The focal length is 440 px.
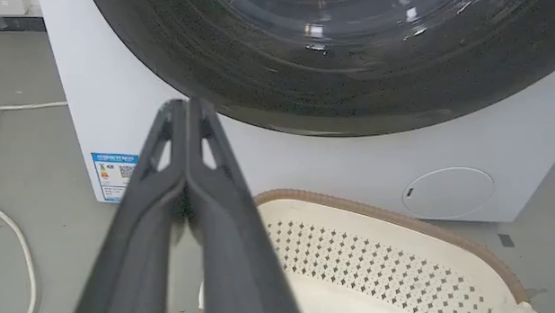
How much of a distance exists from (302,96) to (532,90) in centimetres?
25.8

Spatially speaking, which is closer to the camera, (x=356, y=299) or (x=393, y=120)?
(x=393, y=120)

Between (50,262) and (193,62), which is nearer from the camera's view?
(193,62)

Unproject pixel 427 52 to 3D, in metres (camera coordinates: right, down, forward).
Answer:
(0.142, -0.100, 0.441)

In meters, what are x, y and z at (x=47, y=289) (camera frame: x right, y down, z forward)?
(-0.322, 0.190, 0.603)

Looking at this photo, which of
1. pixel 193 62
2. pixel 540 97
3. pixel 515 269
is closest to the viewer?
pixel 193 62

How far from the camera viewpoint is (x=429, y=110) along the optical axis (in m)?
0.477

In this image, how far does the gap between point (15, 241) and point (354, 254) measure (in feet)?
1.629

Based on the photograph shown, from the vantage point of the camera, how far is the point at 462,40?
0.434 m

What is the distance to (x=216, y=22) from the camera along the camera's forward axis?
43.0cm

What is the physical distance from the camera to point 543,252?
72.2cm

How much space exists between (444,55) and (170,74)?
0.270 metres

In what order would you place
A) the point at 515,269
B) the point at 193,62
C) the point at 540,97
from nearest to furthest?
the point at 193,62, the point at 540,97, the point at 515,269

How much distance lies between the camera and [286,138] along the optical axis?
22.58 inches

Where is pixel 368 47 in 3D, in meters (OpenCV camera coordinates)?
(0.090, -0.109, 0.452)

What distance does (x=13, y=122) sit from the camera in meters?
0.818

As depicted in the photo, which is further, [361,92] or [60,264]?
[60,264]

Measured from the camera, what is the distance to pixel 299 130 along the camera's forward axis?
19.75 inches

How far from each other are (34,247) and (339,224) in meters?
0.449

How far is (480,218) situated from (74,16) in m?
0.615

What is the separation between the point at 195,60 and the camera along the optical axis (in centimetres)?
44.0

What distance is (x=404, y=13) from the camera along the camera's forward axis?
1.513 ft

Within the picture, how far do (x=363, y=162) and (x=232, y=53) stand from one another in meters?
0.252
